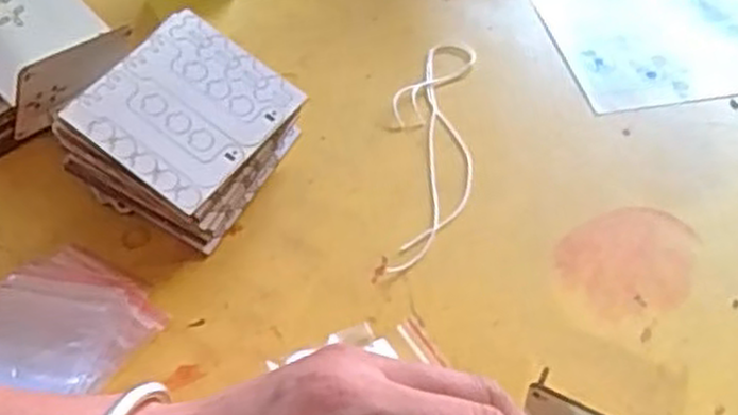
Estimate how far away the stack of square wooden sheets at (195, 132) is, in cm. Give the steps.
Edge pixels: (238, 45), (116, 209)
Physical size ≈ 11.7 cm
Apparent size = √((238 − 116)² + (209 − 45)²) = 204 px
Focal length ≈ 850 px
Depth = focal length × physical size / apparent size = 850 × 11.7 / 204 = 48.8 cm
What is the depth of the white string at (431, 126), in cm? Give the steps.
Edge pixels: (439, 44), (421, 260)
Physical size ≈ 13.4 cm
Apparent size = √((439 − 421)² + (260 − 44)²) = 217 px
Depth = focal length × physical size / apparent size = 850 × 13.4 / 217 = 52.5 cm
